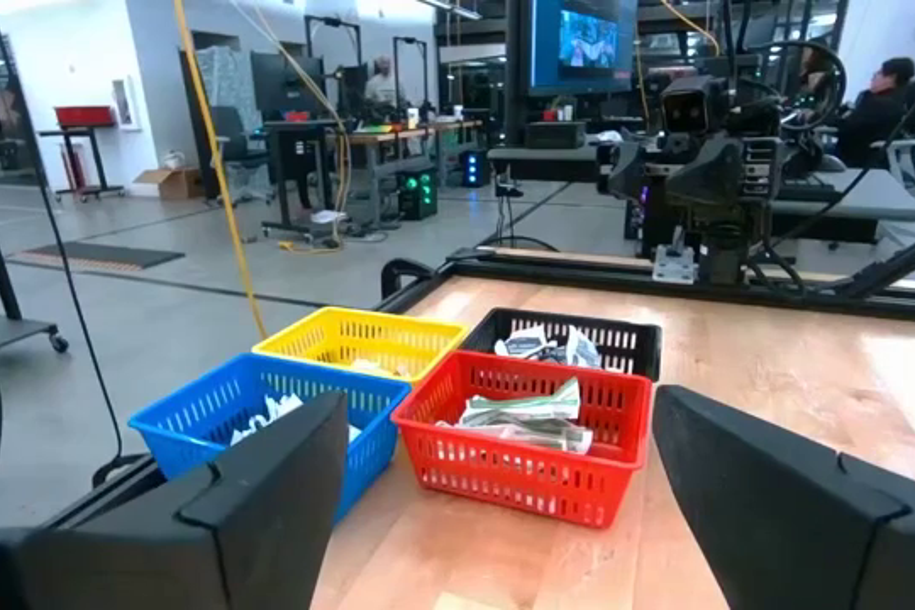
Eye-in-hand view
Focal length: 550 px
In the plane normal to the approach direction, the tool must move to align with the red tray @ [519, 415] by one inch right and five inches down.
Along the gripper's pointing direction, the red tray @ [519, 415] lies ahead of the fingertips by nine inches.
